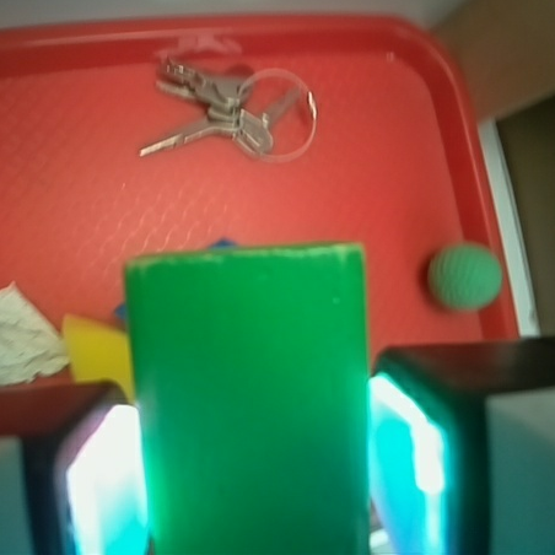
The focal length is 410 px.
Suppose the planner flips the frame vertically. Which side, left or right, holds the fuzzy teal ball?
right
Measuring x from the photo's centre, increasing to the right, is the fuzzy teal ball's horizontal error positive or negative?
positive
